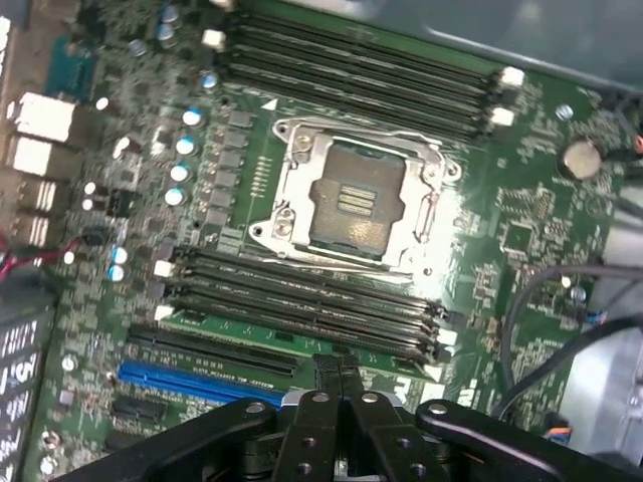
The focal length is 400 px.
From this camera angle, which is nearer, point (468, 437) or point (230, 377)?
point (468, 437)

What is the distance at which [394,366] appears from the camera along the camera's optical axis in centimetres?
20.2

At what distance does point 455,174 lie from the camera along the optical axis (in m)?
0.214

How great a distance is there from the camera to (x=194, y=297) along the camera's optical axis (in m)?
0.210

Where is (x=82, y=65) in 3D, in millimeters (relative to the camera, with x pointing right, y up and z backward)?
(-121, 92, -199)

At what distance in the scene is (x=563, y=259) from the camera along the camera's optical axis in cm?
22.0

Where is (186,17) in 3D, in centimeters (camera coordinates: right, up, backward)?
(-7.0, 11.9, -20.4)

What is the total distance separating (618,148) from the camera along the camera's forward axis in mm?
215

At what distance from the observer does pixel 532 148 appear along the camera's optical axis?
0.215 meters

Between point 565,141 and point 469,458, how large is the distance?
0.192 meters

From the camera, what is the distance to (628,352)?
22.7 cm

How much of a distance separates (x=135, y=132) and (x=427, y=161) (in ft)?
0.506

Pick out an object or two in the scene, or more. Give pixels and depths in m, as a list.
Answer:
- CPU socket (354, 203): 0.210 m
- ram (292, 337): 0.206 m
- motherboard (521, 251): 0.218 m

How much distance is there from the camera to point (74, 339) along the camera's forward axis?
0.211 metres

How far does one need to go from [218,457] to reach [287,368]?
0.392ft

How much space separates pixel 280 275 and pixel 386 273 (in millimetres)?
56

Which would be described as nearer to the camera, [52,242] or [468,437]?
[468,437]

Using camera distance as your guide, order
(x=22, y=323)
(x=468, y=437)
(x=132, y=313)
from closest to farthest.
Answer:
(x=468, y=437)
(x=22, y=323)
(x=132, y=313)
